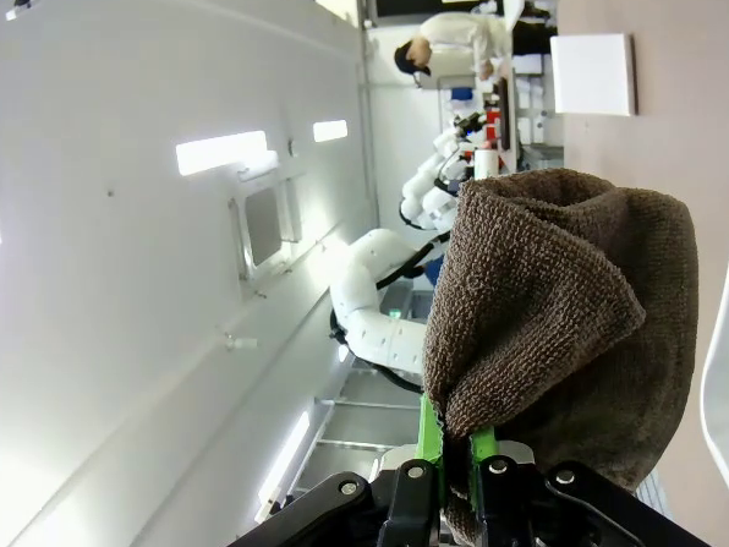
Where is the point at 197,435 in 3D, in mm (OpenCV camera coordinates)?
(-944, 903, 2284)

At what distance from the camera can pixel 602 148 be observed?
2.009 ft

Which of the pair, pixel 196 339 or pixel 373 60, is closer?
pixel 196 339

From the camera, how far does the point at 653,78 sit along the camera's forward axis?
1.258ft

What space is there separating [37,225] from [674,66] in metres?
1.893

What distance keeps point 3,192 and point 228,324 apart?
5.325ft

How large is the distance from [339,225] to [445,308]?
14.536 feet

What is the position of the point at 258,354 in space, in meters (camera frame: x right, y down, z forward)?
(-0.733, 0.555, 2.993)

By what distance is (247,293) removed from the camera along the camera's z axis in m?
2.892

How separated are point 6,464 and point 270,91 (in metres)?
2.997

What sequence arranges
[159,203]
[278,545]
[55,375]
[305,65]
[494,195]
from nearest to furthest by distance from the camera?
1. [278,545]
2. [494,195]
3. [55,375]
4. [159,203]
5. [305,65]

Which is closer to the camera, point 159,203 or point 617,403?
point 617,403

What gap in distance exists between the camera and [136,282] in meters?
1.940

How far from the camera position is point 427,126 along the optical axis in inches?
215.11

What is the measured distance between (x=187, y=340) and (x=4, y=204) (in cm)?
126.9

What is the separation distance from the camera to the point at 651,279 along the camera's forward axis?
116mm

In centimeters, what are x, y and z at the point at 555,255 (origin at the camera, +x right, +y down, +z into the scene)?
(4.6, -0.5, 10.0)

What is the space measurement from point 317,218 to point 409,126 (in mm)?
2289

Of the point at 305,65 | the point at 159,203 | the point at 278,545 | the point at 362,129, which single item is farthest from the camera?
the point at 362,129

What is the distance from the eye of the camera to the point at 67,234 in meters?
1.549

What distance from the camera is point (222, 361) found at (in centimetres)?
256.8

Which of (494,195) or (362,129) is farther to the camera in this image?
(362,129)

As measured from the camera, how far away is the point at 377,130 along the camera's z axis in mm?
5628
